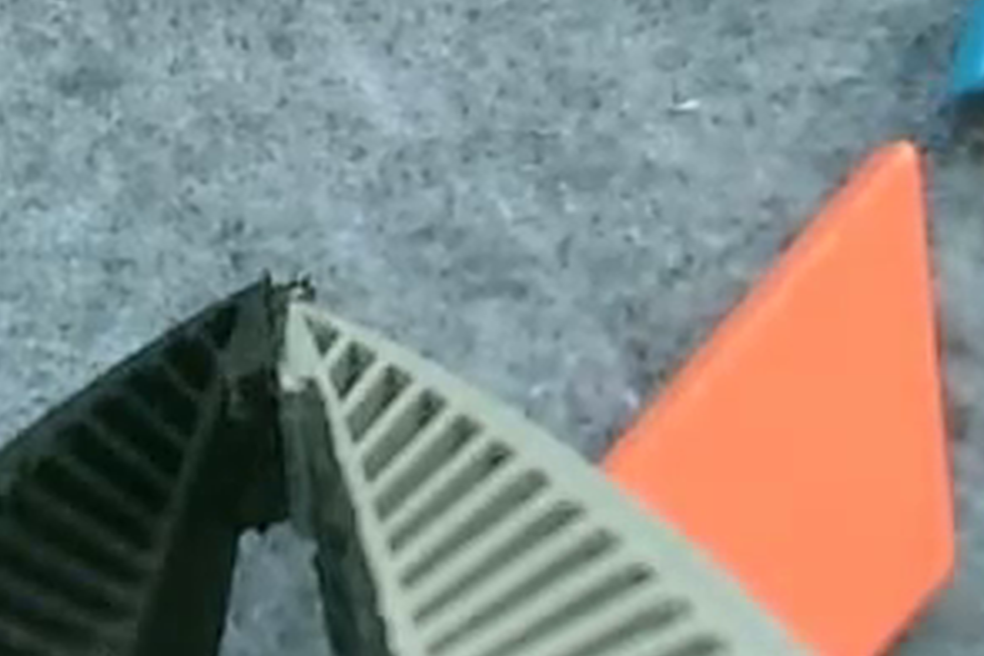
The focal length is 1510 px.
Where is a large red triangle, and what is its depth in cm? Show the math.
Position in the image: (791, 443)
Edges: (747, 298), (949, 474)
Size in pixels = √((949 − 747)² + (474 − 298)²) = 268 px
Actual size ≈ 2.0 cm
Distance from the camera = focal length × actual size / size in pixels = 1510 × 2.0 / 268 = 11.3 cm
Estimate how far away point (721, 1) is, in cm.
13.2
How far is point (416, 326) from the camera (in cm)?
13.2
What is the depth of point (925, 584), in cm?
11.9
